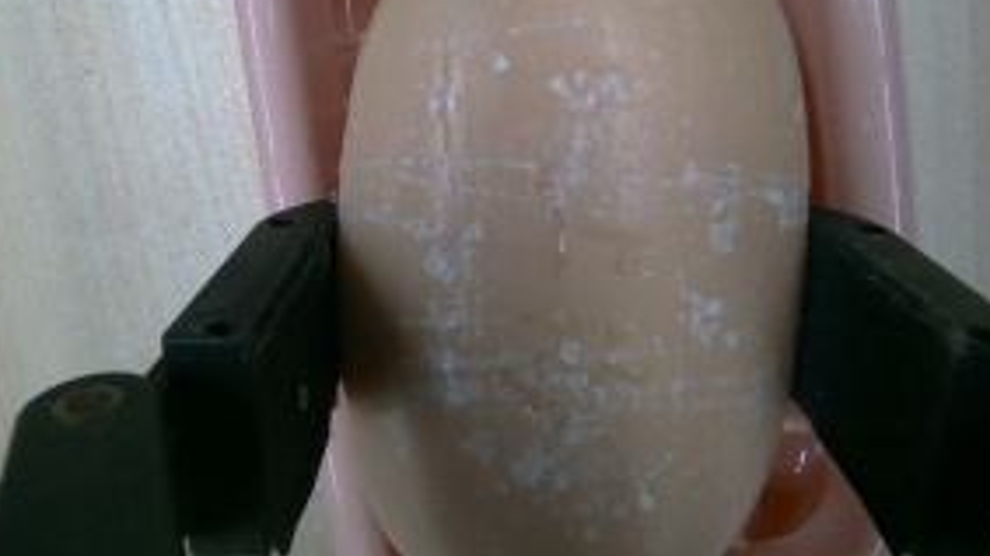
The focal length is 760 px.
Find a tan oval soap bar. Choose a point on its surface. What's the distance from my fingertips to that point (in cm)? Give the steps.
Where the fingertips would meet: at (548, 253), depth ≈ 11.2 cm
Tan oval soap bar: at (575, 162), depth ≈ 7.5 cm
Forward = object depth - fingertip depth = 7.5 - 11.2 = -3.7 cm
Right of the fingertips ≈ 0.0 cm
Down from the fingertips ≈ -1.2 cm
Straight-line distance = √(forward² + right² + down²) = √((-3.7)² + 0.0² + (-1.2)²) = 3.9 cm
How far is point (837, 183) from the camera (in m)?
0.093
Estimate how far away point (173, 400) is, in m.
0.067
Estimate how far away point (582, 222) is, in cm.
7.6
